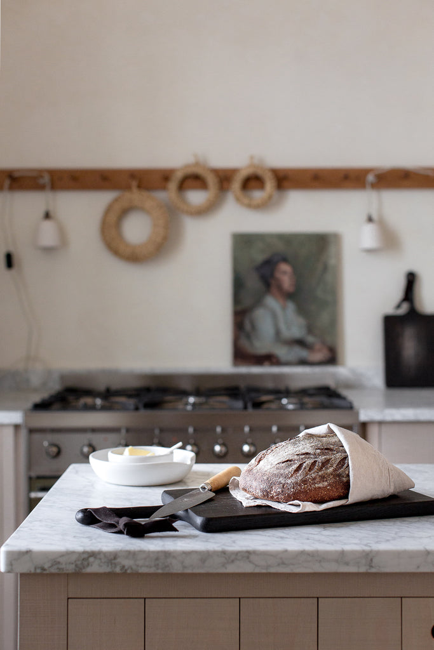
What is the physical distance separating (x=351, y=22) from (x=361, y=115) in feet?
1.52

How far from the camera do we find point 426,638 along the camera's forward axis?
1.05m

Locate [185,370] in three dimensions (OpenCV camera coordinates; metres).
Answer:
(-0.16, 0.23, 3.22)

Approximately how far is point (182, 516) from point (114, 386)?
204 cm

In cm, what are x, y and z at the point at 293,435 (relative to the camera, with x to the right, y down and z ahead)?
(30, 43, 252)

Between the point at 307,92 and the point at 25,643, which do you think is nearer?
the point at 25,643

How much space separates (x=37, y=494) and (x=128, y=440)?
399mm

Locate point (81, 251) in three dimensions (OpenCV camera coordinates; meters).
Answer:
(-0.68, -0.37, 3.23)

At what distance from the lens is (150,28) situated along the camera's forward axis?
10.6 feet

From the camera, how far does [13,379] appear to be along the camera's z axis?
10.5 feet

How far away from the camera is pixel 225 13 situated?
3229mm

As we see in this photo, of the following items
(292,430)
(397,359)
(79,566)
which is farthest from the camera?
(397,359)

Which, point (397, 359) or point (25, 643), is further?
point (397, 359)

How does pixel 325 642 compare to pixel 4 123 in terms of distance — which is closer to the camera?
pixel 325 642

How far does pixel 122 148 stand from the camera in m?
3.23

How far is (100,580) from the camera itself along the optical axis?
3.41ft

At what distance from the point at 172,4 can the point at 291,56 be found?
65cm

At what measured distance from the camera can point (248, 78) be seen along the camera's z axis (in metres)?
3.23

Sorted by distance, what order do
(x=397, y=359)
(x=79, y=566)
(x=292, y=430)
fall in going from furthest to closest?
(x=397, y=359) > (x=292, y=430) > (x=79, y=566)

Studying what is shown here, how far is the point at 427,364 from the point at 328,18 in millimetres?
1791

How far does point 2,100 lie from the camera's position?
3.23 m

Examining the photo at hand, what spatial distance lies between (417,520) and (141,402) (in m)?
1.59

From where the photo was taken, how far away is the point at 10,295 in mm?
3213
